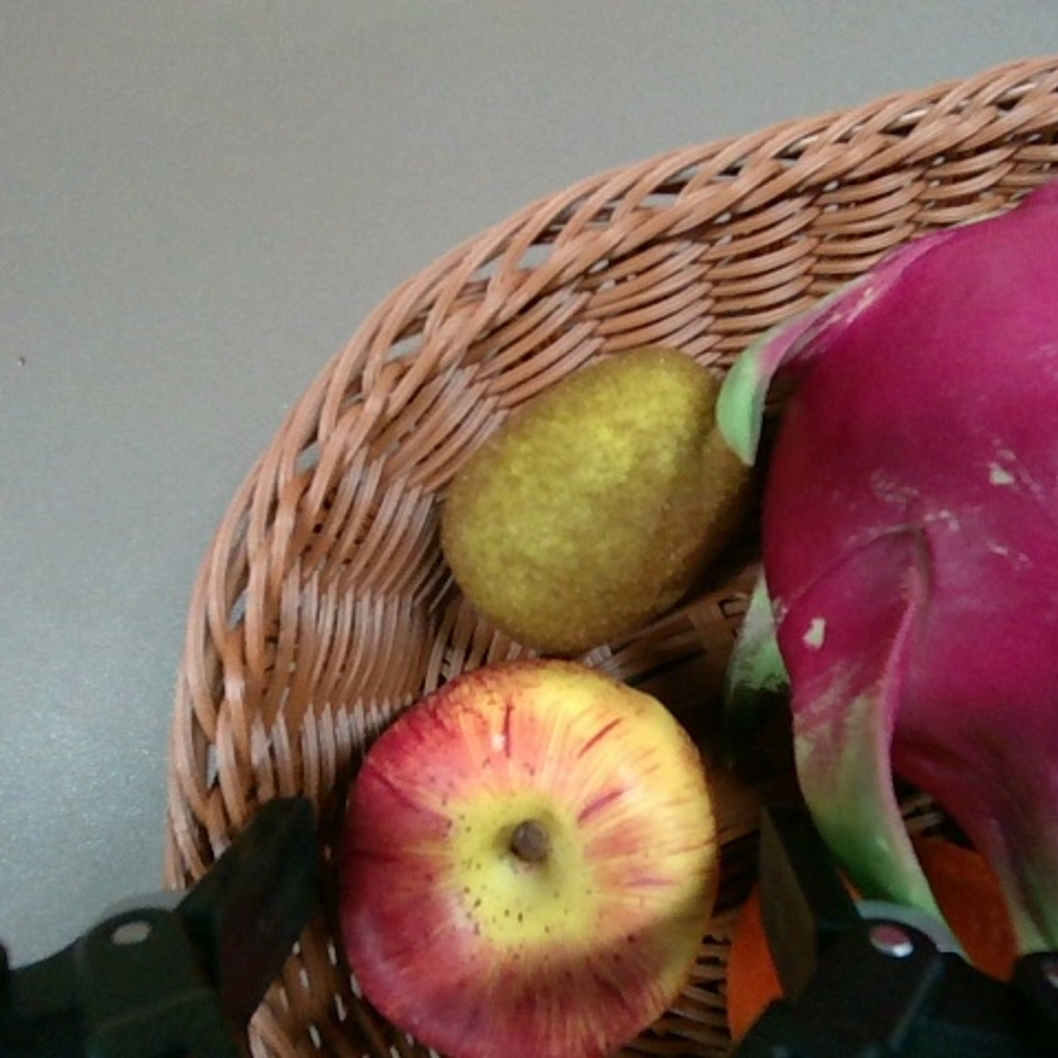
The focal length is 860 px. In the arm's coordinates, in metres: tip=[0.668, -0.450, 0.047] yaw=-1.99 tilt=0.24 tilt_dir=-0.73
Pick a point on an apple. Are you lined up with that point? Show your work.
Apple: at (525, 860)
Spot straight below the gripper: (537, 861)
Error right in the picture ≈ -0.002 m
Error up in the picture ≈ 0.005 m
Picture right, in the arm's axes = (cos(yaw), sin(yaw)) = (cos(-1.99), sin(-1.99)) = (-0.407, -0.913)
Picture up, in the arm's axes = (-sin(yaw), cos(yaw)) = (0.913, -0.407)
Move = error right · picture right + error up · picture up = -0.002 · (-0.407, -0.913) + 0.005 · (0.913, -0.407) = (0.005, 0.000) m
Goal = tip + move = (0.668, -0.450) + (0.005, 0.000) = (0.673, -0.450) m
Length of the move = √(0.005² + 0.000²) = 0.005 m
Lined up (within 0.02 m)? 0.005 < 0.02, so yes
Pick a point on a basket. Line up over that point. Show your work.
Basket: at (298, 642)
Spot straight below the gripper: (537, 861)
Error right in the picture ≈ -0.044 m
Error up in the picture ≈ 0.043 m
Picture right, in the arm's axes = (cos(yaw), sin(yaw)) = (cos(-1.99), sin(-1.99)) = (-0.407, -0.913)
Picture up, in the arm's axes = (-sin(yaw), cos(yaw)) = (0.913, -0.407)
Move = error right · picture right + error up · picture up = -0.044 · (-0.407, -0.913) + 0.043 · (0.913, -0.407) = (0.057, 0.023) m
Goal = tip + move = (0.668, -0.450) + (0.057, 0.023) = (0.725, -0.427) m
Length of the move = √(0.057² + 0.023²) = 0.061 m
Lined up already (within 0.02 m)? 0.061 ≥ 0.02, so no
